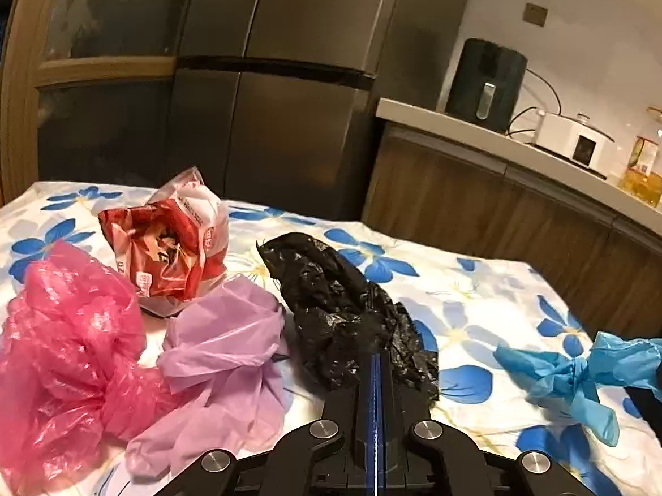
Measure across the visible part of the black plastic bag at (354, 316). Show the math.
Physical size: about 5.5 cm
Edges: (300, 353), (387, 294)
Size in pixels = sqrt((387 - 300)^2 + (353 - 294)^2) = 105 px
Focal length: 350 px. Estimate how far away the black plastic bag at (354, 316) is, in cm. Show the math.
Depth = focal length * physical size / size in pixels = 350 * 5.5 / 105 = 18.3 cm
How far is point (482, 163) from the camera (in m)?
0.758
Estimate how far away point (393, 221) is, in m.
0.904
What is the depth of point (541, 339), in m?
0.319
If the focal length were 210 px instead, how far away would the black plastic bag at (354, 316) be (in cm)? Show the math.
Depth = focal length * physical size / size in pixels = 210 * 5.5 / 105 = 11.0 cm
